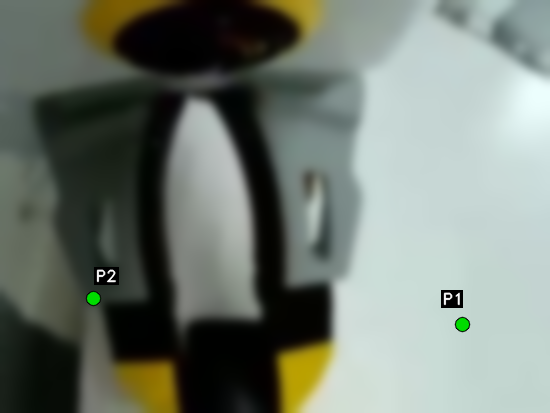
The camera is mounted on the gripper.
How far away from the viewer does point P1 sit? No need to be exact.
~7 in
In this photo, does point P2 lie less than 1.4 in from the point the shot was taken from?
no
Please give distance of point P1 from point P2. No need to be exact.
~8 in
